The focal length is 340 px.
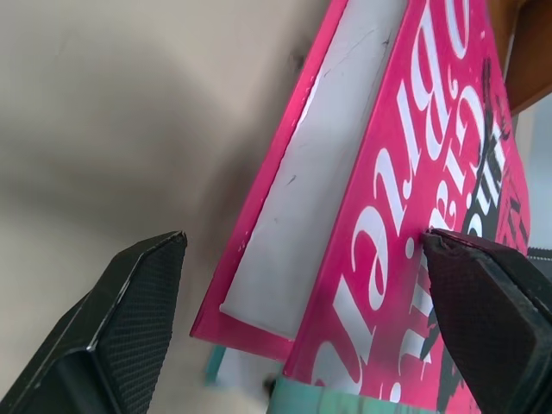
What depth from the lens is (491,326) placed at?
2.71 inches

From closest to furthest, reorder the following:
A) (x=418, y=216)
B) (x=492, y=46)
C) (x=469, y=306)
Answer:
(x=469, y=306) → (x=418, y=216) → (x=492, y=46)

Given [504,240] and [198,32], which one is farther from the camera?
[504,240]

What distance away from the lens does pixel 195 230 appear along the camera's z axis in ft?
0.370

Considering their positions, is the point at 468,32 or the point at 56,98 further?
the point at 468,32

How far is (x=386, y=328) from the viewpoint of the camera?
96mm

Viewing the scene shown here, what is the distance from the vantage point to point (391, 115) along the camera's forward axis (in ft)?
0.313

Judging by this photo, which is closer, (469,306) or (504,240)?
(469,306)

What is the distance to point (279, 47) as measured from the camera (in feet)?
0.451

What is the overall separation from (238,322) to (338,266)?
29mm

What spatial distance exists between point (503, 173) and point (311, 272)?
0.506ft

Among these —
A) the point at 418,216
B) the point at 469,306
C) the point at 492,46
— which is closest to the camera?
the point at 469,306

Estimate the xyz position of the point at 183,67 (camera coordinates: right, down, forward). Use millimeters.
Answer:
(-28, -44, 107)

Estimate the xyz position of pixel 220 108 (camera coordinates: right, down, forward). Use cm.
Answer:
(-1.8, -3.4, 11.8)

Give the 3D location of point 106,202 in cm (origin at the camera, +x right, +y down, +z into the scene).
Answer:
(-4.5, -0.1, 9.3)

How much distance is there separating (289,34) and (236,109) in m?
0.045

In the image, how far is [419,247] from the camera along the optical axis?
110 mm

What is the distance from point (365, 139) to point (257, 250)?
4.0 centimetres

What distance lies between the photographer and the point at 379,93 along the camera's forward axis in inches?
3.62

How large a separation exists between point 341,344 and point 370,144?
5.0cm

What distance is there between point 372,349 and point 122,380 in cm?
6.2

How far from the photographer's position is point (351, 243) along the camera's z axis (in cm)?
8.3

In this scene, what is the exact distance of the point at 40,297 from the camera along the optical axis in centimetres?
8.3
